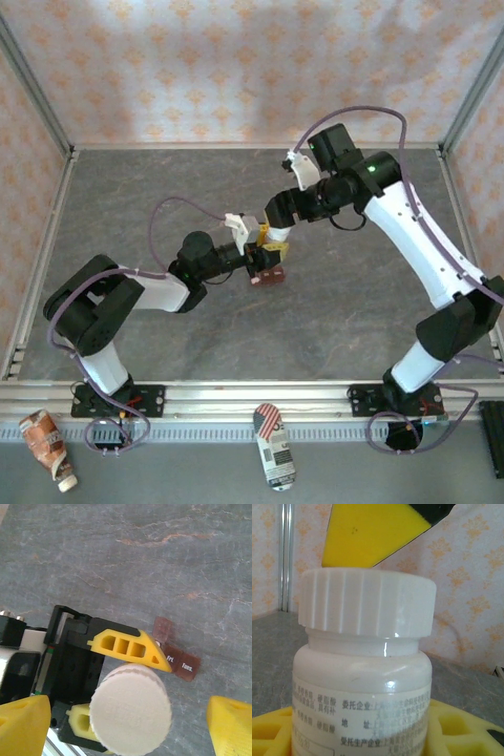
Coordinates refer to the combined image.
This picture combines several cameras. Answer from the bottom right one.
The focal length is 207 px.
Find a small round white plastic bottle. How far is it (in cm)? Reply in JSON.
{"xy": [364, 677], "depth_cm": 4.9}
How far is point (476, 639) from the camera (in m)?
0.585
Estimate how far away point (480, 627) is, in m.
0.571
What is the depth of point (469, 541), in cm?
52.0
